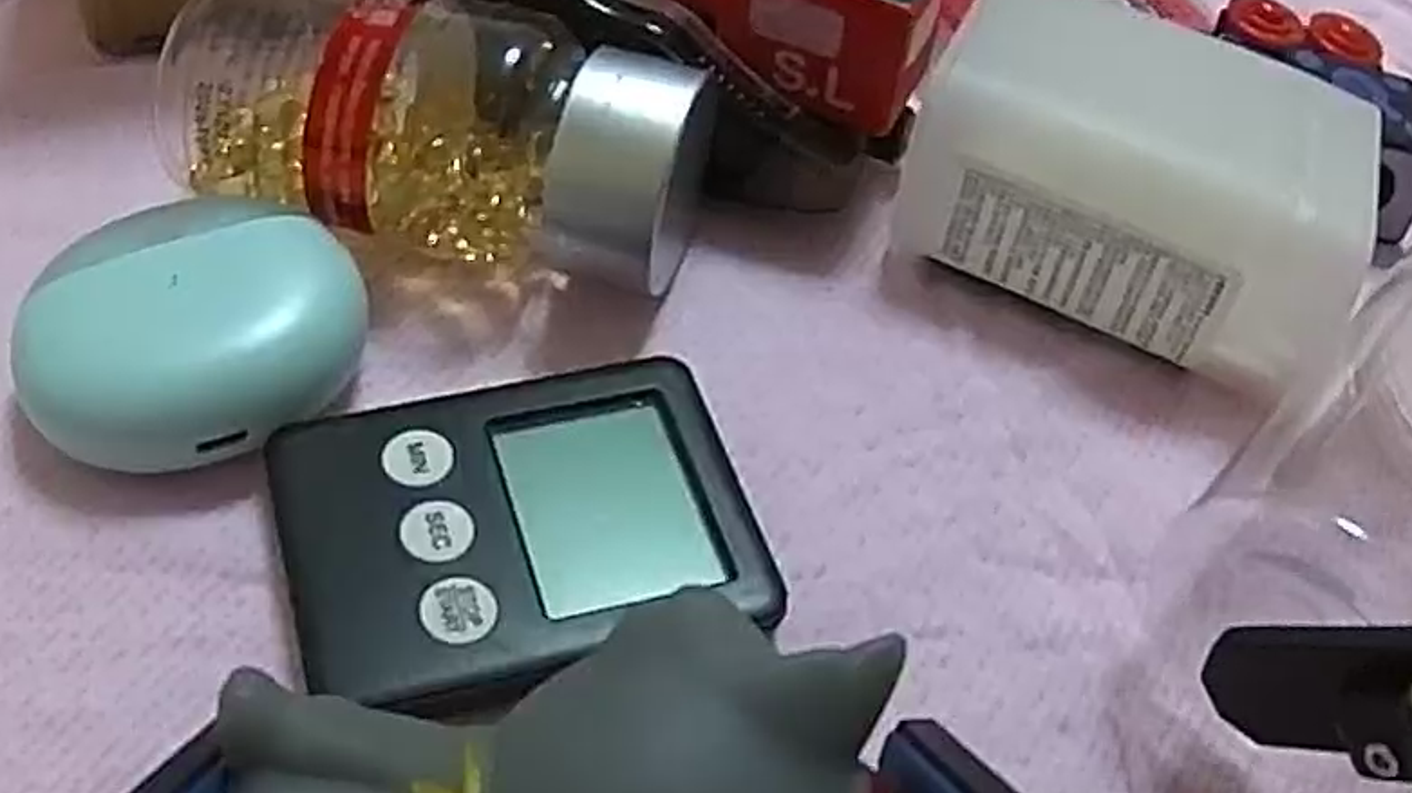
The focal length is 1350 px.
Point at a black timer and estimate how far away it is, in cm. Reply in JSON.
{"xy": [523, 531], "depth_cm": 19.5}
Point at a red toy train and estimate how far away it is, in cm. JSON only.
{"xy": [812, 26], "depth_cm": 23.1}
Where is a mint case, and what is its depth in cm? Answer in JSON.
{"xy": [188, 333], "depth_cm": 20.2}
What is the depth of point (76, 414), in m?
0.197
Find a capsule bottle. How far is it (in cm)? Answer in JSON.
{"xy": [433, 134], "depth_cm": 21.3}
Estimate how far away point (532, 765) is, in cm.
13.2
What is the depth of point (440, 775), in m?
0.131
